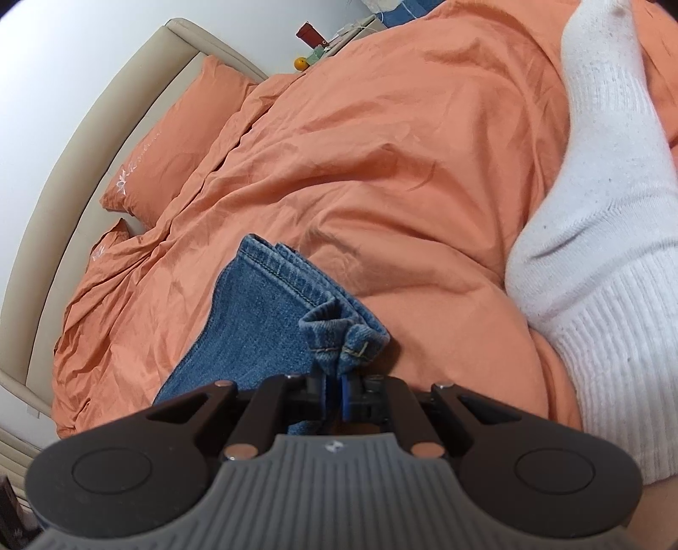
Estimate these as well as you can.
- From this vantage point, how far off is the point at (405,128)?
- Approx. 19.0 centimetres.
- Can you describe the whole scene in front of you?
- My gripper is holding a piece of folded blue denim over a bed with rumpled orange bedding. A person's leg in a white sock rests on the bed at the right. Behind them are an orange pillow, a padded beige headboard and a pale wall.
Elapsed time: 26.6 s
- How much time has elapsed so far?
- 26.6 seconds
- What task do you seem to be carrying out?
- Folding or picking up denim clothing
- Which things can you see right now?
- I can see blue denim, orange bedding, an orange pillow, a beige headboard, a white-socked foot, some small items in the background and my black and grey gripper.
